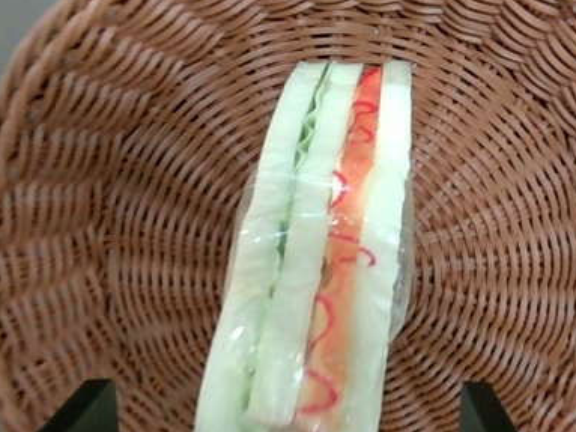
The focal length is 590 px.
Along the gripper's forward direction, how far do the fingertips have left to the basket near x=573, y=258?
Approximately 9.3 centimetres.

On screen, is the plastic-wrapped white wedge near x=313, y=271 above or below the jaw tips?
In the image, the plastic-wrapped white wedge near x=313, y=271 is above the jaw tips.

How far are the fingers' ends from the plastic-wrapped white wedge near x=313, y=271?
Close to 3.4 centimetres.

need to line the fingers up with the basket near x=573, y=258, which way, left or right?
From what I can see, right.

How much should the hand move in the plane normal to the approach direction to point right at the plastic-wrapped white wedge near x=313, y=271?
Move the gripper 0.5 centimetres right and 3.1 centimetres up.

